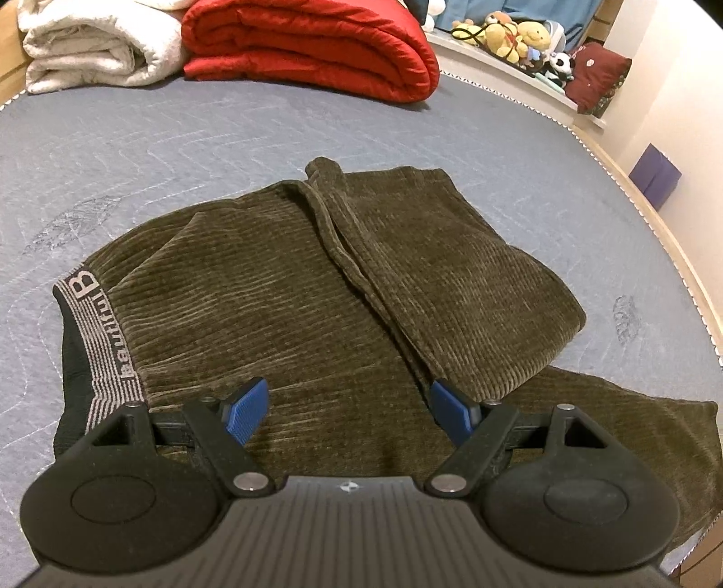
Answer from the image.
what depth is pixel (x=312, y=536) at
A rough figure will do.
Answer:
Looks like 5 centimeters.
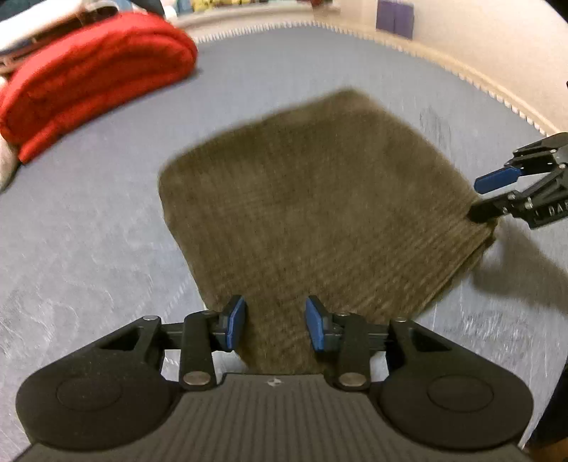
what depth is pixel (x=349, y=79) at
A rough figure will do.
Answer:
Looks like 55 centimeters.
